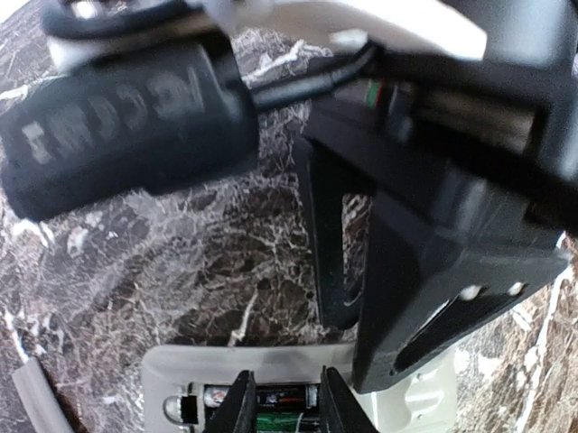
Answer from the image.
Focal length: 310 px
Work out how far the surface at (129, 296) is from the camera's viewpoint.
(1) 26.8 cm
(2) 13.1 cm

(2) 13.1 cm

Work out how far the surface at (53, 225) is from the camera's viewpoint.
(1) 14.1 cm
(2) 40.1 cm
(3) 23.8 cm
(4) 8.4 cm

(1) 14.1 cm

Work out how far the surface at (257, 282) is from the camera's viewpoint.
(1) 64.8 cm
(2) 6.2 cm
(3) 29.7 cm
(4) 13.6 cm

(4) 13.6 cm

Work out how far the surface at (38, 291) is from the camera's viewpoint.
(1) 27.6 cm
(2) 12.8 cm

(2) 12.8 cm

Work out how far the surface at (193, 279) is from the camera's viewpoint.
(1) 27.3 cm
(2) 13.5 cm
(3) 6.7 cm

(2) 13.5 cm

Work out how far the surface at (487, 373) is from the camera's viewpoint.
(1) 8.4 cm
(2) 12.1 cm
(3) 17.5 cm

(2) 12.1 cm

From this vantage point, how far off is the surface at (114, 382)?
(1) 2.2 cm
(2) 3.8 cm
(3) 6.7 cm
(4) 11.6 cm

(4) 11.6 cm

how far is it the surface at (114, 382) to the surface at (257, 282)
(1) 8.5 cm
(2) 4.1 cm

(1) 8.5 cm

